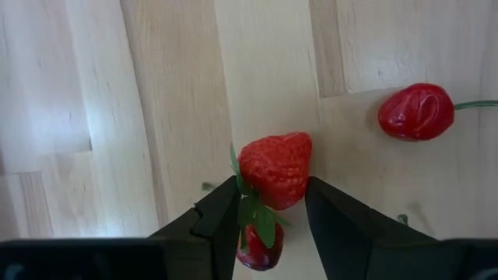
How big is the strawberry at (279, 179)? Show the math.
Physical size ≈ 2.9 cm
Endpoints: (272, 136), (284, 208)
Size in the image = √((284 − 272)² + (208 − 136)²) = 73 px
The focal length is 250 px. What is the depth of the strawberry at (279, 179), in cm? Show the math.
Distance from the camera = focal length × physical size / size in the image = 250 × 2.9 / 73 = 9.9 cm
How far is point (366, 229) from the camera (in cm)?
6.2
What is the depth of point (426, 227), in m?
0.11
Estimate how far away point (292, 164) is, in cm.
9.7
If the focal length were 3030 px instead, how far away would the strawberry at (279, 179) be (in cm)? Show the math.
Distance from the camera = focal length × physical size / size in the image = 3030 × 2.9 / 73 = 120.4 cm
